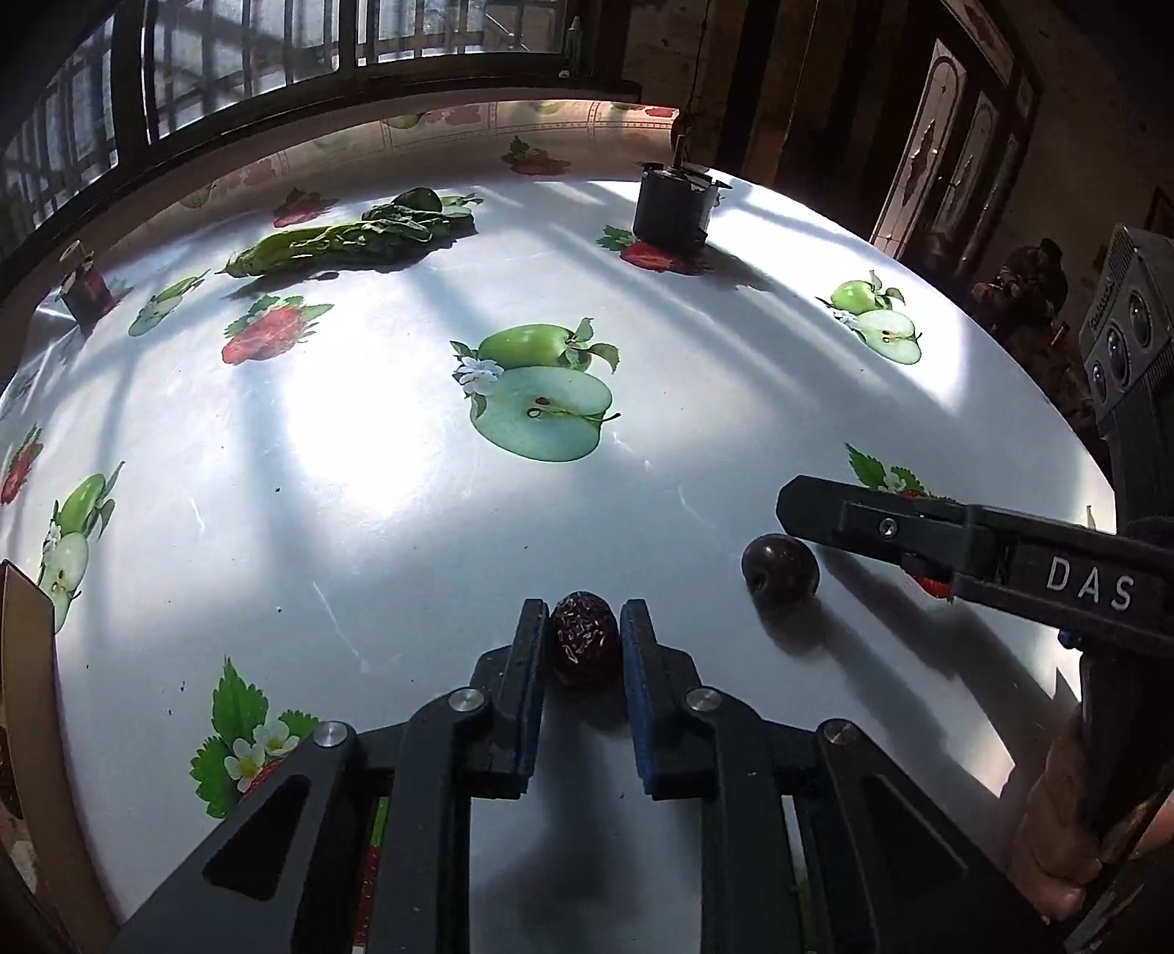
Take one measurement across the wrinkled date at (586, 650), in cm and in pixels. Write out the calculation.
Real size ≈ 2.7 cm
Edge pixels: (583, 590), (588, 688)
Size in pixels = √((588 - 583)² + (688 - 590)²) = 98 px
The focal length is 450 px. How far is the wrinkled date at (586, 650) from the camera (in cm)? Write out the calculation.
Depth = focal length × real size / size in pixels = 450 × 2.7 / 98 = 12.4 cm
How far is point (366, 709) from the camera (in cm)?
10.5
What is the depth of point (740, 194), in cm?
37.3
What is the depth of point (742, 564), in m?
0.138
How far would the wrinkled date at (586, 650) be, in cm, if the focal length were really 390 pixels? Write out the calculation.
Depth = focal length × real size / size in pixels = 390 × 2.7 / 98 = 10.7 cm
